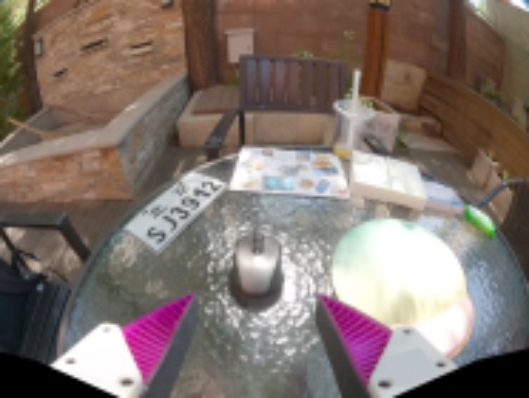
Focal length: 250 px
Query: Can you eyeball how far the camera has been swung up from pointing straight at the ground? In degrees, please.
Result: 51
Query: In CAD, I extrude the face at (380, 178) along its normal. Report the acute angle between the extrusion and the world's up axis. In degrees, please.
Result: 2
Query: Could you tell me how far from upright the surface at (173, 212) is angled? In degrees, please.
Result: 89
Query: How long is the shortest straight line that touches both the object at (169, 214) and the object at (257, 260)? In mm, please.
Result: 98
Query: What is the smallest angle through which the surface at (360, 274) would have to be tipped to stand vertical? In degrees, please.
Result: 89
